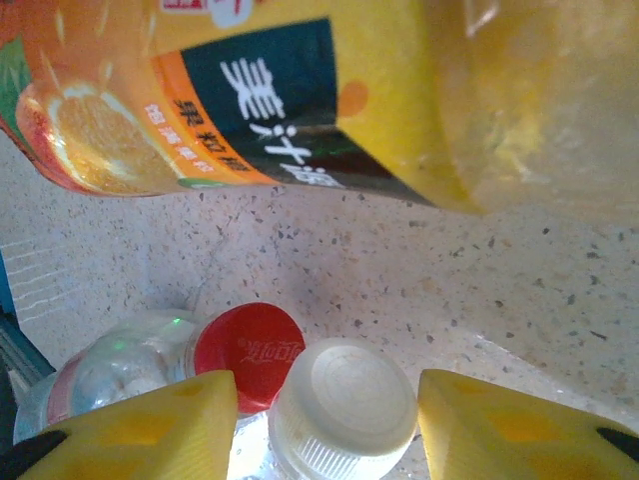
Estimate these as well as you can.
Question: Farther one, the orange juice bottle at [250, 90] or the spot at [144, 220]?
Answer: the spot at [144, 220]

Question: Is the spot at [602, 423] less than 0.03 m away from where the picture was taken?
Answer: no

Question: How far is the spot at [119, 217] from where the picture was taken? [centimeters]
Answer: 20.6 cm

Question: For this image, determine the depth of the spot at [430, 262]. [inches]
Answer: 4.2 in

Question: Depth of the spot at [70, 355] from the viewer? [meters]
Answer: 0.327 m

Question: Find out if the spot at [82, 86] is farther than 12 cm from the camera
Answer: no

